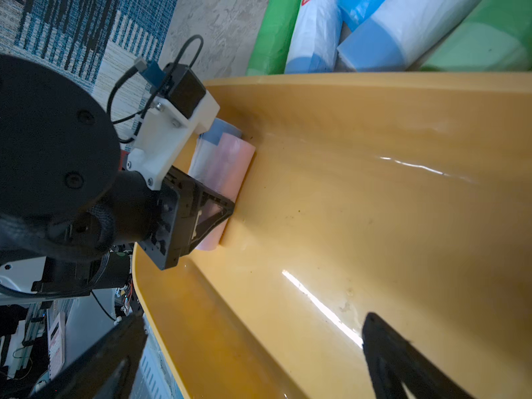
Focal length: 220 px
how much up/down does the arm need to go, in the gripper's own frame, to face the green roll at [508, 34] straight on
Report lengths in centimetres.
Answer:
In the gripper's frame, the green roll at [508, 34] sits relative to its pointing line, up or down, at 10.7 centimetres up.
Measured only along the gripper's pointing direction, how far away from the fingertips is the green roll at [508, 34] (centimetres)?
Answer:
The along-axis distance from the fingertips to the green roll at [508, 34] works out to 7.9 centimetres.
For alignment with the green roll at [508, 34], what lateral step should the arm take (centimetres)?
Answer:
Taken left-right from the claw, the green roll at [508, 34] is located 13.3 centimetres to the right.
